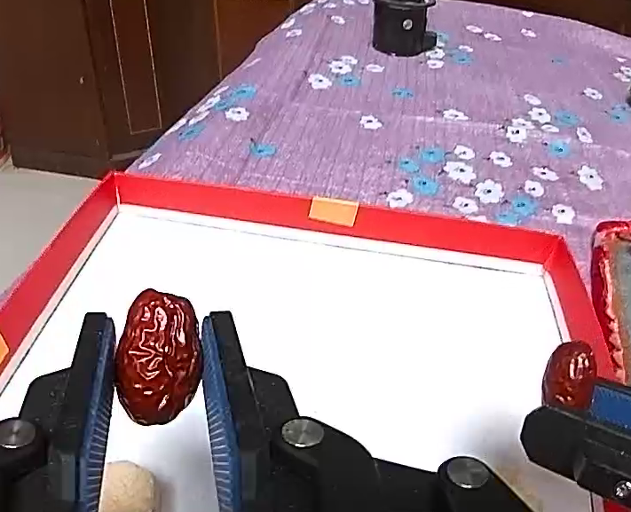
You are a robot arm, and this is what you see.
- Please give distance of the spot at 478,24 from the spot at 380,309. (Unit: m) Digits only.
= 0.532
- Who's closer to the camera, the spot at 129,51 or the spot at 478,24?
= spot at 478,24
- Give an estimate of the distance between the spot at 91,422 and the spot at 432,429. (Unit: m) Digits only.
= 0.164
- depth of the spot at 380,309
(Unit: m) Digits only.
= 0.265
- How much distance separates the camera from the spot at 252,350, in m? Digits only.
= 0.236
- How far is the spot at 596,298 from where the picture was taken, in m? Digits only.
= 0.283
- Which is nearer in depth, the spot at 91,422 or the spot at 432,429?
= spot at 91,422
